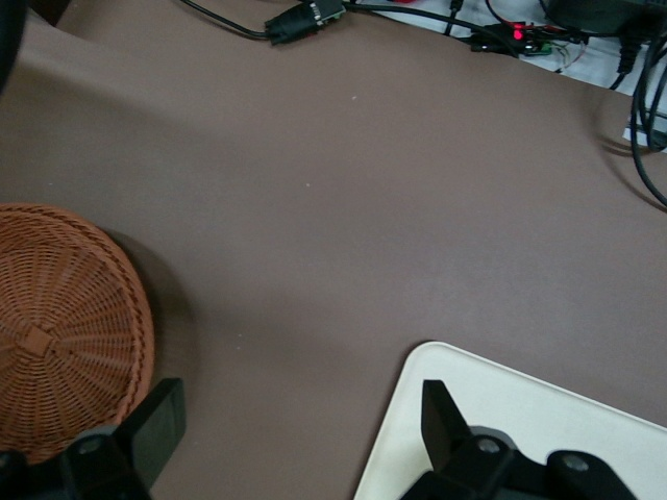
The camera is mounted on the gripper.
Given the gripper's current pointing direction, how far ahead of the fingertips is the basket weave? Use m. Format: JSON

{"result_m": 0.262}

Looking at the image, how far left or right of the fingertips is the basket weave? Use m. Format: JSON Positive means right.

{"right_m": -0.268}

